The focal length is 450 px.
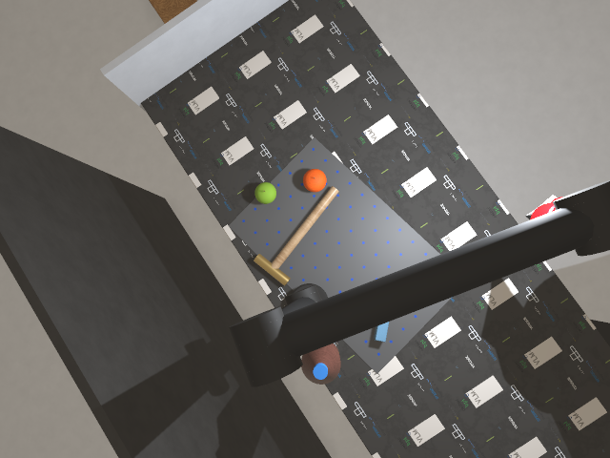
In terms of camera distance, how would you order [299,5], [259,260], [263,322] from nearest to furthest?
[263,322] < [259,260] < [299,5]

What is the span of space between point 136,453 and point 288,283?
22.84 inches

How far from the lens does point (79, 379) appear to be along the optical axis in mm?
784

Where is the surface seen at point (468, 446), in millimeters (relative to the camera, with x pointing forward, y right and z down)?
(1192, 426, 566)

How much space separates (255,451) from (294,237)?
2.071 feet

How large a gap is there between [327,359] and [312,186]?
46.8cm

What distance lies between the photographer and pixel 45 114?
2271mm

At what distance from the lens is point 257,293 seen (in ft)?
7.03

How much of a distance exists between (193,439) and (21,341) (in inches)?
64.74

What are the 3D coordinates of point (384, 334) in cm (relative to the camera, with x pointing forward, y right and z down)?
(118.8, 20.8, 27.6)

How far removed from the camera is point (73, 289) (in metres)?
0.93

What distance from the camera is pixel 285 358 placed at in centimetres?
61.3

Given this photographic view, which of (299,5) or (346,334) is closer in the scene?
(346,334)

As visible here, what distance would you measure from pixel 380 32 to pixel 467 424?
5.898ft

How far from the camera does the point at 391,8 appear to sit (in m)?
2.24

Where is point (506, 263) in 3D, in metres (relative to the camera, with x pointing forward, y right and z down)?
(0.640, 0.281, 0.049)

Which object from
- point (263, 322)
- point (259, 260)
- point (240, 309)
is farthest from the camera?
point (240, 309)

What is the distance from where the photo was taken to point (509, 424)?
3.912 feet

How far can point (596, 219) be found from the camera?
64.6 centimetres

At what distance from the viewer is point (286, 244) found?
48.79 inches

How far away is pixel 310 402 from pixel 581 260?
139.3cm
